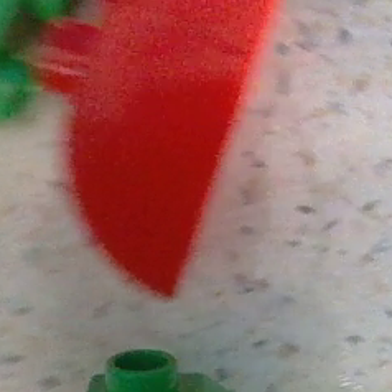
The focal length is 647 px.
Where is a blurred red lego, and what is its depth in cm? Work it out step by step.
Pixel: (162, 96)
Edges: (49, 37), (244, 102)
Span in pixels = sqrt((244 - 49)^2 + (102 - 37)^2) = 206 px
True span: about 2.5 cm
Distance from the camera = focal length * true span / span in pixels = 647 * 2.5 / 206 = 7.9 cm
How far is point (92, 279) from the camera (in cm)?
10.9
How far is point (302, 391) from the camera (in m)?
0.113
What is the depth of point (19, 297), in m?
0.109
